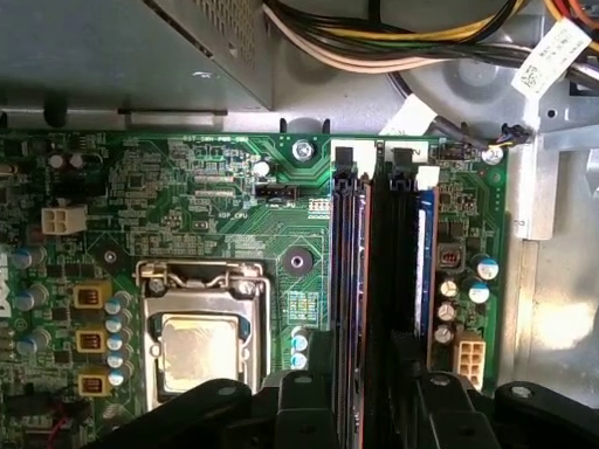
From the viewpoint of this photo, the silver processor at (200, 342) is 18.5 cm away.
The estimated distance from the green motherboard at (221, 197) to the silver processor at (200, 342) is 5.8 cm.
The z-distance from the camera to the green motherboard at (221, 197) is 18.2 cm.
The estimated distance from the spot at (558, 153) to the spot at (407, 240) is 7.4 cm.
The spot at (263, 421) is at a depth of 10.2 cm.
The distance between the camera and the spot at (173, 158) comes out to 18.2 cm.
